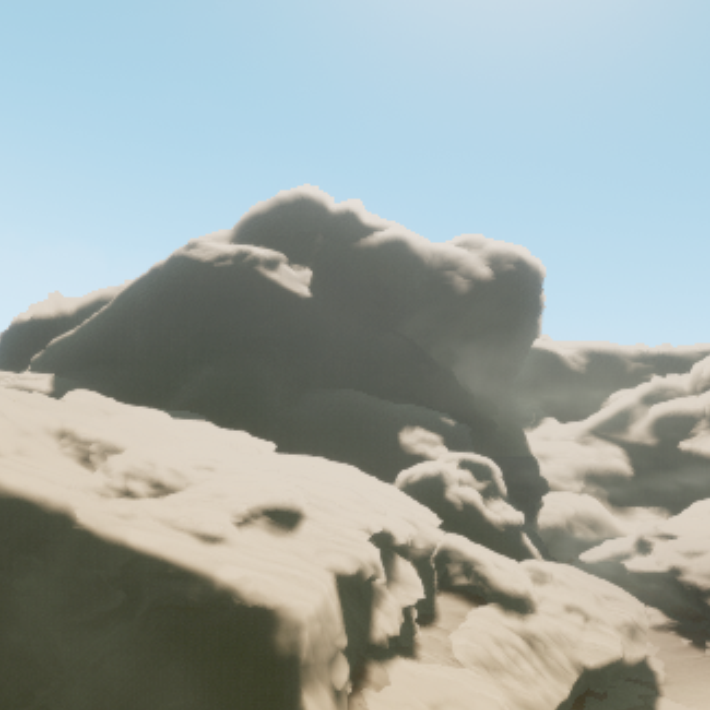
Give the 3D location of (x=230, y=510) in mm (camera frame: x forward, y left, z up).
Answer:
(26067, 4835, -6019)

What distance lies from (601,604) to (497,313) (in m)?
39.2

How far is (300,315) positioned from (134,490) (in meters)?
39.1

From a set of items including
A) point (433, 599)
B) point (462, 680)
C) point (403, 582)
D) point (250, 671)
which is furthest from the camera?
point (433, 599)

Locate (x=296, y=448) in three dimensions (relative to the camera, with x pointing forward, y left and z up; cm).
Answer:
(5354, 467, -745)

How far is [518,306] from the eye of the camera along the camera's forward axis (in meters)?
74.2

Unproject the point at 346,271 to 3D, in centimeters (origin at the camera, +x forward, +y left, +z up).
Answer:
(7377, 114, 786)

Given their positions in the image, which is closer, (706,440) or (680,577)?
(680,577)

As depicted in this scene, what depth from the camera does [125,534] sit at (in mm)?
22682

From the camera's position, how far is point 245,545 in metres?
24.3

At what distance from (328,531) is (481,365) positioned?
47.5 meters

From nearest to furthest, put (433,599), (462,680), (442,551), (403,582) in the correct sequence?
(462,680) → (403,582) → (433,599) → (442,551)

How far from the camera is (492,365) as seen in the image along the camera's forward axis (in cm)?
7341

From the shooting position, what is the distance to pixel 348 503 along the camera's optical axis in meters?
30.3

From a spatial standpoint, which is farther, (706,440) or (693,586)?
(706,440)

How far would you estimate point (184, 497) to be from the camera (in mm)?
26597

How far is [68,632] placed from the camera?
21.1 metres

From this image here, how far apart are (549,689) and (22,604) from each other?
71.6 ft

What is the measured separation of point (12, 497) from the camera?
76.9ft

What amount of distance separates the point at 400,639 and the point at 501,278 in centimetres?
5365

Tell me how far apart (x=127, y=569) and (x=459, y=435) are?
3753 cm

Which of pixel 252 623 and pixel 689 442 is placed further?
pixel 689 442

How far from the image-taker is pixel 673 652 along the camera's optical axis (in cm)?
4137
